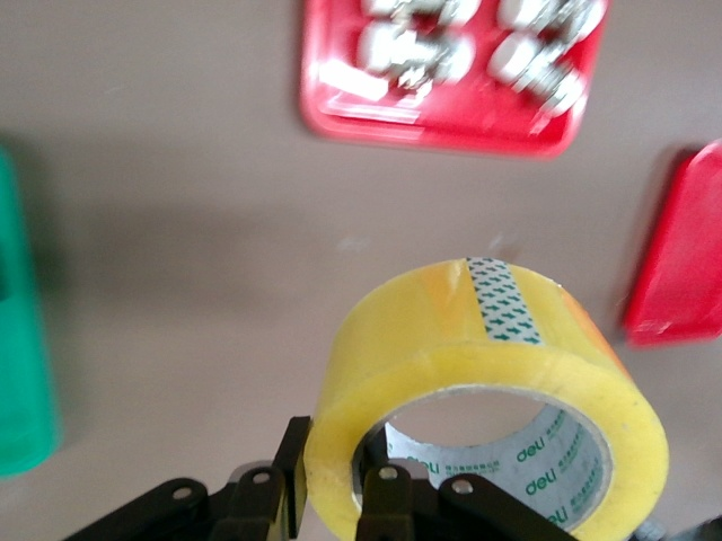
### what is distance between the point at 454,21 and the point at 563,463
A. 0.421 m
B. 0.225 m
A. 0.421 m

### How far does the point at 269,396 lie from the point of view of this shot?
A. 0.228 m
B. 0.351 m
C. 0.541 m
C. 0.541 m

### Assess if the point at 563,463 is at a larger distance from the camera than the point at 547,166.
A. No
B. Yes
A. No

